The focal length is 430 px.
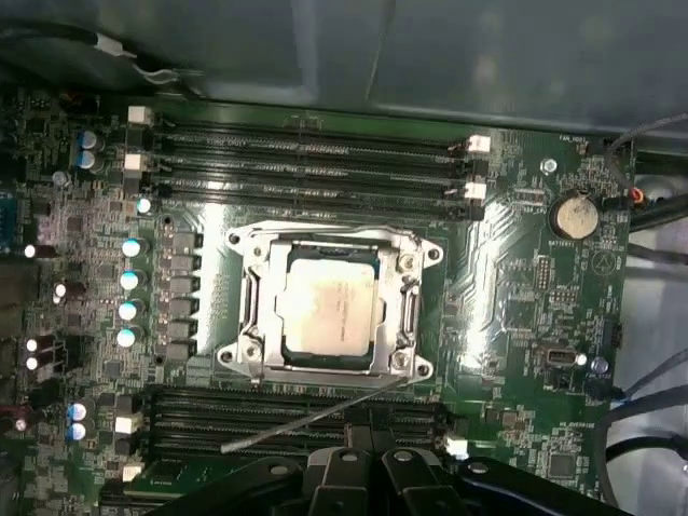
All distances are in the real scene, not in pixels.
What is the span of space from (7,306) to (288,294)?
124mm

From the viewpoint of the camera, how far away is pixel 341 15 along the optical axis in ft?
0.408

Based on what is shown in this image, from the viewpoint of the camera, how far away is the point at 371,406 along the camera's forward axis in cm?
20.4

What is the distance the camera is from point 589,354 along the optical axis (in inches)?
8.35

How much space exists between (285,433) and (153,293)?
0.092 metres

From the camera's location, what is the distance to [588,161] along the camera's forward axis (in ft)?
0.685

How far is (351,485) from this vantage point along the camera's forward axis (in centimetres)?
9.7

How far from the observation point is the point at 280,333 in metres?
0.198

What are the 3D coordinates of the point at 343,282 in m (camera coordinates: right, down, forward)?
(0.000, 0.011, 0.198)

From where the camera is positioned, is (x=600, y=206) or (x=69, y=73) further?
(x=600, y=206)

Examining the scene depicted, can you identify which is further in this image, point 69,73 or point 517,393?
point 517,393

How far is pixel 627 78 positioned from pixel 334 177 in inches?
4.68

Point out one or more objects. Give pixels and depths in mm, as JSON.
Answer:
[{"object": "metal-framed socket", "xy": [249, 259], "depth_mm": 200}, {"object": "cpu", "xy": [328, 307], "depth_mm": 198}, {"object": "thin metal lever", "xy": [290, 425], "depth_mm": 201}]

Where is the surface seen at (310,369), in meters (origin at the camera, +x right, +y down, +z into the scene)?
(-0.016, 0.053, 0.200)

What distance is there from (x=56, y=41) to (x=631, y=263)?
0.281 meters

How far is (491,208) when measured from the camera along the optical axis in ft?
0.682

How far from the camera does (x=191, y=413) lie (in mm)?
201
